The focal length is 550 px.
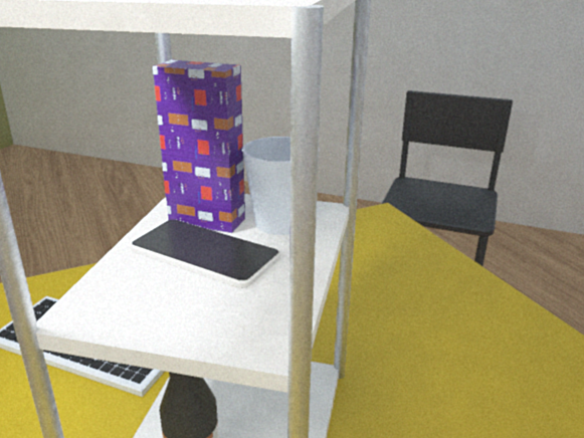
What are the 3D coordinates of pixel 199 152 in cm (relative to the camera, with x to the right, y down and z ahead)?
(-10.2, -7.4, 60.0)

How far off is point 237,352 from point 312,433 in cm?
32.4

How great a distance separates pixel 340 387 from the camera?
0.816m

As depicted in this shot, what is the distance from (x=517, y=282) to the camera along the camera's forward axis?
2552 millimetres

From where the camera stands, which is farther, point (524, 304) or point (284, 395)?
point (524, 304)

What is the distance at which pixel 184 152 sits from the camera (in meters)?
0.607

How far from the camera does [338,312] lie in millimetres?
780

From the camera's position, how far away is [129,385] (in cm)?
79.3

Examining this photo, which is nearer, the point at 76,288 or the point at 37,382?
the point at 37,382

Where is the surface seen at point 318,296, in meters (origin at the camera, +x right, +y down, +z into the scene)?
(0.025, 0.074, 0.523)

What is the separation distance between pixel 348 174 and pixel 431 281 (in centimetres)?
47.5

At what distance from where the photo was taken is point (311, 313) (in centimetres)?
39.2

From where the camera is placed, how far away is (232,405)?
2.486 ft

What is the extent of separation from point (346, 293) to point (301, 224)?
42.4 cm

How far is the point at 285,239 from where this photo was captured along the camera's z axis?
623mm

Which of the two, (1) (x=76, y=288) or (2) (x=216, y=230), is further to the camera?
(2) (x=216, y=230)

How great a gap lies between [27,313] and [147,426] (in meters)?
0.332
